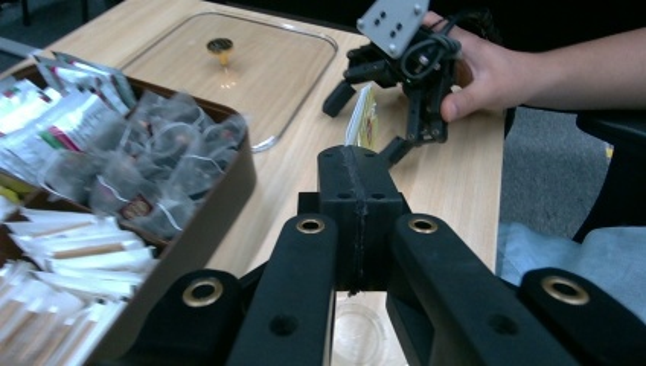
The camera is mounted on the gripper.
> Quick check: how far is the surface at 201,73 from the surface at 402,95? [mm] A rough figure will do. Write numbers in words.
two hundred fifty-five millimetres
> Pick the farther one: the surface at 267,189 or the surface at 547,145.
the surface at 547,145
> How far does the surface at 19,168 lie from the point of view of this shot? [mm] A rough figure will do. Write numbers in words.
two hundred seventy-two millimetres
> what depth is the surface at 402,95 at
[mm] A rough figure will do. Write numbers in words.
four hundred seven millimetres
